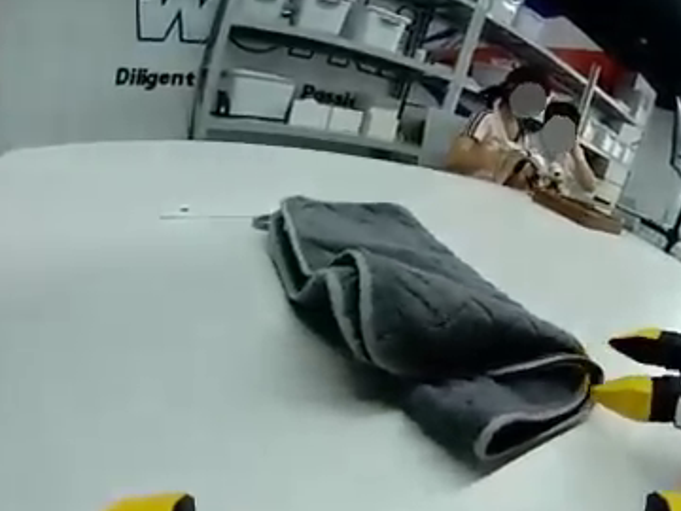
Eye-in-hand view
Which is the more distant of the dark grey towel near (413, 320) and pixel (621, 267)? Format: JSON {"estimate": "pixel (621, 267)"}
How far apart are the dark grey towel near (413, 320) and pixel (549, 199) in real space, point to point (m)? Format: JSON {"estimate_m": 1.31}
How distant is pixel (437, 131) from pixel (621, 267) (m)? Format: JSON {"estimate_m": 1.24}
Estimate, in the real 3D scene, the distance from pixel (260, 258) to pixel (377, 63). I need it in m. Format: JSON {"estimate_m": 2.80}
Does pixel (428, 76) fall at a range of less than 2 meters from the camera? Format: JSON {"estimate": false}
